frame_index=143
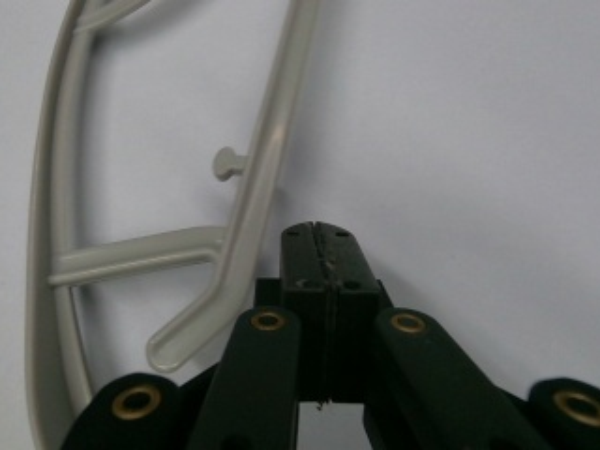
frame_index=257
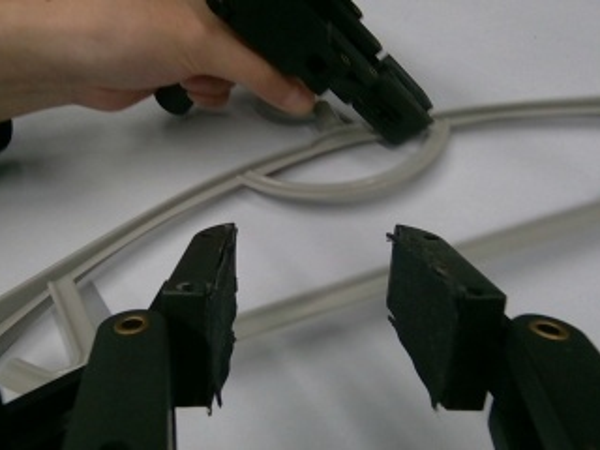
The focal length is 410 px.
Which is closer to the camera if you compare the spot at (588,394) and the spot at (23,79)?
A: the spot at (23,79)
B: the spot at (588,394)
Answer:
B
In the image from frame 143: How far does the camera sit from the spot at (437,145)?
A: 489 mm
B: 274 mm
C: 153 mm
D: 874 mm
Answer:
C
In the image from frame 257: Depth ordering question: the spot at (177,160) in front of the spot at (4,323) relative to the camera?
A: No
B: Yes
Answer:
A
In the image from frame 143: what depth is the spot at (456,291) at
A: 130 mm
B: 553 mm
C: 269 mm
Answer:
A
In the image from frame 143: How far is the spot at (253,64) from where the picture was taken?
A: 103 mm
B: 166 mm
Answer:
B
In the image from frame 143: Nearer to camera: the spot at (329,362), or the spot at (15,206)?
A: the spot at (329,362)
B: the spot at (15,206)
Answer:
A
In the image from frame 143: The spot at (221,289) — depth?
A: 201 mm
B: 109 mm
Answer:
B
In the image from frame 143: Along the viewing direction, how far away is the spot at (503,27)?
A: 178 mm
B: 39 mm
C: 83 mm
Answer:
A
